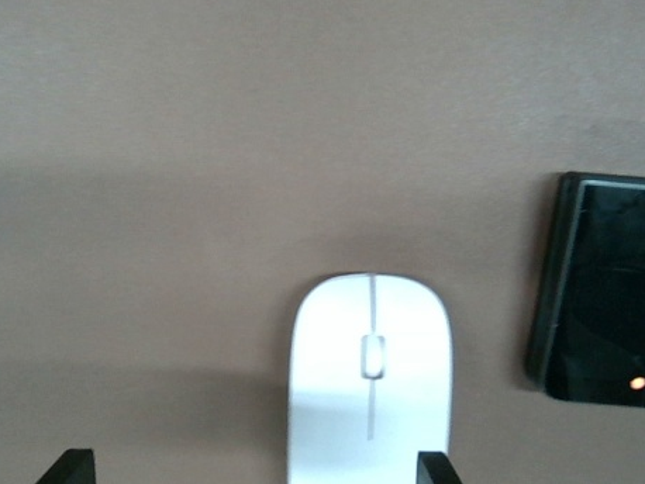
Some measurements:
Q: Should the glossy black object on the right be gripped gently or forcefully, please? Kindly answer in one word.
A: Gently
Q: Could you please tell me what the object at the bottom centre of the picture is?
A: It is a white computer mouse with a scroll wheel.
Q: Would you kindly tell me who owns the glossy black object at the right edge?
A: Sorry, the photo can't show that.
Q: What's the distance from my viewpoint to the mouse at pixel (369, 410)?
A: Approximately 19.1 centimetres.
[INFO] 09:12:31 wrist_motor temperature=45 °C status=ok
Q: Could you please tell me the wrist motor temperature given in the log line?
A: It is 45 °C.
